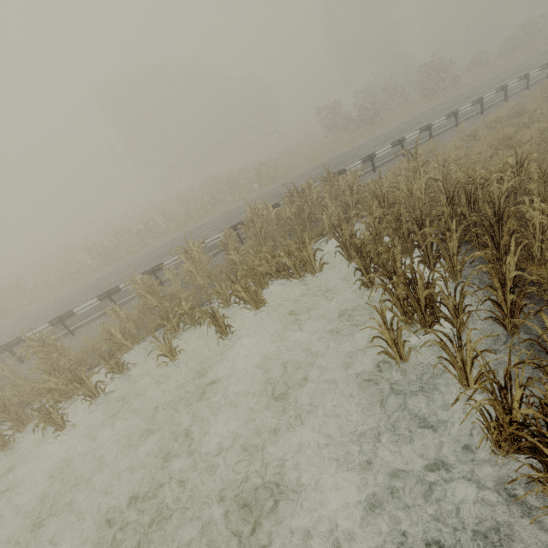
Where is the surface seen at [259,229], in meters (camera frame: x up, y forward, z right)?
(1.77, 10.79, -0.59)

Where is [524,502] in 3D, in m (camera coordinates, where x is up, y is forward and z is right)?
(-2.66, 3.20, 2.92)

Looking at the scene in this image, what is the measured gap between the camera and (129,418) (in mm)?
7285

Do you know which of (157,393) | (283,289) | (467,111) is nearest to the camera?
(157,393)

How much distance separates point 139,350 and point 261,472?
243 inches

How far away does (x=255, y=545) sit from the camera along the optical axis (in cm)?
406

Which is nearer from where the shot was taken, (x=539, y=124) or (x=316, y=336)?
(x=316, y=336)

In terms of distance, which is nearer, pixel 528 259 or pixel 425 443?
pixel 425 443

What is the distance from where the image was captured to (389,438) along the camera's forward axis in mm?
4367

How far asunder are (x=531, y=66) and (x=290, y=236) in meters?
26.1

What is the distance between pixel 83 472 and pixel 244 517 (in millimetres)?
4476

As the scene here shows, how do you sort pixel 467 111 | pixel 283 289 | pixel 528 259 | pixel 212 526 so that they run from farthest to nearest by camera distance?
pixel 467 111 → pixel 283 289 → pixel 528 259 → pixel 212 526

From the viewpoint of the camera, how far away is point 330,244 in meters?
10.5

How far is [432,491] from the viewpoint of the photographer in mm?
3637

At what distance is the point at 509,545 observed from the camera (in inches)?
118

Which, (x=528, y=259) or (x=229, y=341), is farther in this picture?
(x=229, y=341)

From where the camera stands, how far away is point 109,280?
15.4 meters

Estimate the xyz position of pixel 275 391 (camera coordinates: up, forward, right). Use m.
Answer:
(-2.65, 6.18, 0.03)

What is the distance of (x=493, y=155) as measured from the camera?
1085 cm

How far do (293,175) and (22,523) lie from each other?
21440 millimetres

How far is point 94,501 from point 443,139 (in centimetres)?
1979

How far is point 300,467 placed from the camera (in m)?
4.63

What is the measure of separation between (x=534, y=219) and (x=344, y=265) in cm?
478
